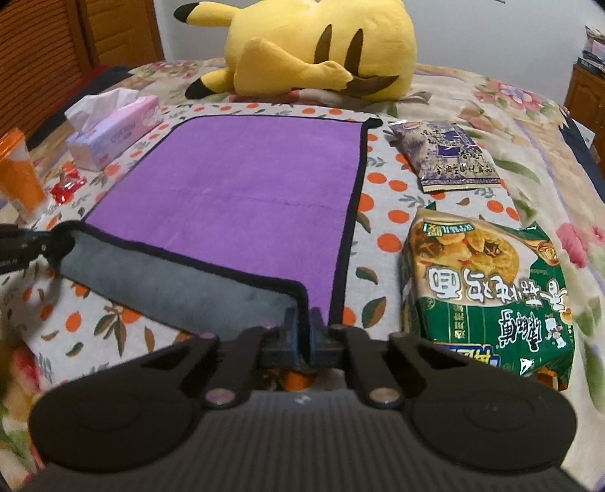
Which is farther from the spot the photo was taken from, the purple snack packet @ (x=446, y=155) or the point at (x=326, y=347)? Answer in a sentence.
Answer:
The purple snack packet @ (x=446, y=155) is further.
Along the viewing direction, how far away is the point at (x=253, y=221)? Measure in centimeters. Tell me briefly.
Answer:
24.5 cm from the camera.
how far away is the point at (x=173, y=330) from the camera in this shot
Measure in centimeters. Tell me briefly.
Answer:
Approximately 18.0 cm.
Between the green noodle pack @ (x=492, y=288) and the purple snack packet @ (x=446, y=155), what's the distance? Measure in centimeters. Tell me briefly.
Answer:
Best guess: 18.4 cm.
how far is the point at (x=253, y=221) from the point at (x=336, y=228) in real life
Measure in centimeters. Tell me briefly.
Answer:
About 7.4 cm apart.
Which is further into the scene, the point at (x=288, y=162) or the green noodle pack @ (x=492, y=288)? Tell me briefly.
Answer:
The point at (x=288, y=162).
